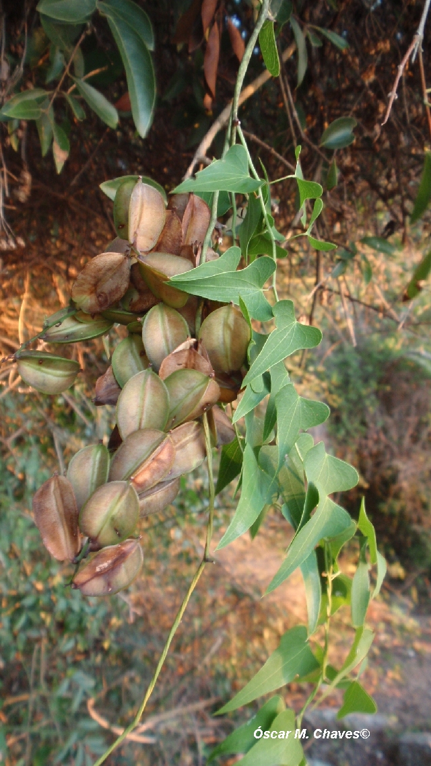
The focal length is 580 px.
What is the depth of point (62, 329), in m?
0.256
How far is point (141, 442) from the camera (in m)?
0.215
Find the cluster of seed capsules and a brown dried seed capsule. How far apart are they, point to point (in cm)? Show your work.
Cluster of seed capsules: pixel (138, 384), depth ≈ 22.3 cm
Brown dried seed capsule: pixel (57, 517), depth ≈ 22.6 cm
Offset across the image ≈ 6.2 cm
Depth offset = 22.6 - 22.3 = 0.3 cm
Total distance = √(offset across the image² + depth offset²) = √(6.2² + 0.3²) = 6.2 cm
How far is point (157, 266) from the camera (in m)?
0.237
